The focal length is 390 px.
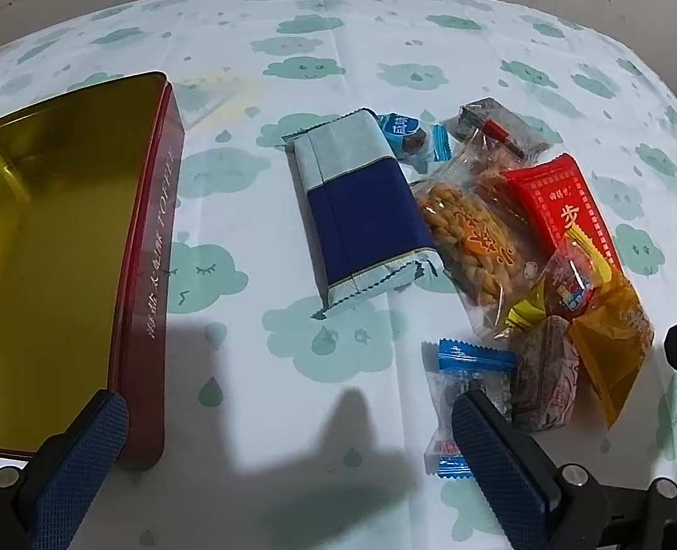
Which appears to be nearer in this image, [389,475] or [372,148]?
[389,475]

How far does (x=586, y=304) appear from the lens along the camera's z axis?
0.163 metres

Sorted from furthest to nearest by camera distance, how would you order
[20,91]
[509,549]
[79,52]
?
[79,52] > [20,91] > [509,549]

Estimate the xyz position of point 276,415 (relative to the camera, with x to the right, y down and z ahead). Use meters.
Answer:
(-0.026, 0.062, 0.161)

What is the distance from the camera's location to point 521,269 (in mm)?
190

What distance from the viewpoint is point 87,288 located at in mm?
185

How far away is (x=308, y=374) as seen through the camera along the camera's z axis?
172 mm

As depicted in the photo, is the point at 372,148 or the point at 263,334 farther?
the point at 372,148

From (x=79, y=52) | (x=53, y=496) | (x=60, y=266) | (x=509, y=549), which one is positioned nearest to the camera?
(x=53, y=496)

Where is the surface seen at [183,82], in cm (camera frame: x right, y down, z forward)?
(-12.7, -16.7, 28.4)

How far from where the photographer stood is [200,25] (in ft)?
1.139

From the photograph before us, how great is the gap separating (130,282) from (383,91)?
0.241 m

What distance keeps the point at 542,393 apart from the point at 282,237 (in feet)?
0.495

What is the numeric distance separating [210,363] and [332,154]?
0.130 m

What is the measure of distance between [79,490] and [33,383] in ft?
0.453

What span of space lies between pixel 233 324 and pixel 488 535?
0.158 meters

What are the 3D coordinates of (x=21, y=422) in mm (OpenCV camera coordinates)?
(-163, 78, 143)

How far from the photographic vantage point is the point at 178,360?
0.170 meters

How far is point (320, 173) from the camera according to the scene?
0.210m

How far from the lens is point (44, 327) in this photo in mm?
171

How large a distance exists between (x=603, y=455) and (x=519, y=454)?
141 millimetres

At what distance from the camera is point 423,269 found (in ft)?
0.559
